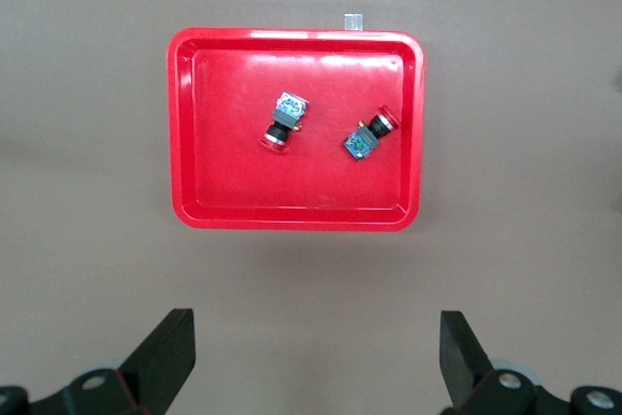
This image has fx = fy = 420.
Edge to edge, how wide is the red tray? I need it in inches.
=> 13.0 inches
